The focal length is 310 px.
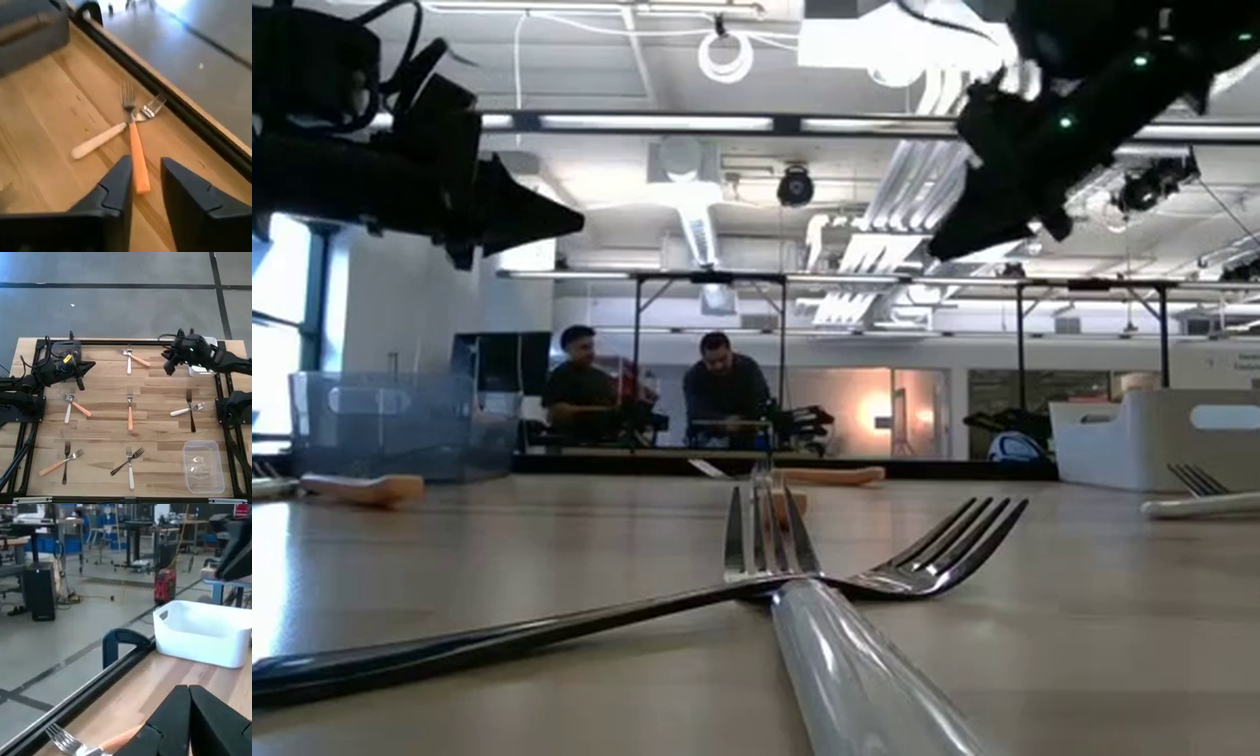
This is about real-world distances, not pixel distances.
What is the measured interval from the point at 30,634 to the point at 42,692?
4.021ft

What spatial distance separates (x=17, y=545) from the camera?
3.687 meters

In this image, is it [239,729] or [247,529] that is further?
[247,529]

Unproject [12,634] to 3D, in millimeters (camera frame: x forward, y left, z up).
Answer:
(3351, 1170, -55)

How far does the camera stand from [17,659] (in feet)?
9.171

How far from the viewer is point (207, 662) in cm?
57.5

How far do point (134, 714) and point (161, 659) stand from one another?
190 mm

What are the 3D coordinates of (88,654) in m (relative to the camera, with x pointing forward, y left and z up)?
(2.847, 0.327, -0.227)

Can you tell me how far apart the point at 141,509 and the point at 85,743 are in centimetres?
509.0

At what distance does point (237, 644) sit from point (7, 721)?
175.6 centimetres

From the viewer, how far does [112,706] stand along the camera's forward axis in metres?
0.461

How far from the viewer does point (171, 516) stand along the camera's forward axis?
15.968 ft

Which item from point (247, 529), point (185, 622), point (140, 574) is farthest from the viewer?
point (140, 574)

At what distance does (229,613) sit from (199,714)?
61.0 centimetres

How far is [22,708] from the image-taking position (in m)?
2.057

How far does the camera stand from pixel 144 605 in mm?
4406

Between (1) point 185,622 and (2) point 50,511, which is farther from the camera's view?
(2) point 50,511

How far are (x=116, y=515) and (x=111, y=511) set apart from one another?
0.136 meters

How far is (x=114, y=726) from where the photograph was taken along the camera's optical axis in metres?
0.416

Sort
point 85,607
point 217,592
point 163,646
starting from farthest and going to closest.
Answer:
point 85,607, point 217,592, point 163,646

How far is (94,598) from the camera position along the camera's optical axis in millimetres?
4693

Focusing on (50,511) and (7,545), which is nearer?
(7,545)

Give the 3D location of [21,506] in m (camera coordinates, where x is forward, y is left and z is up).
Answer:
(4.282, 1.347, 1.609)
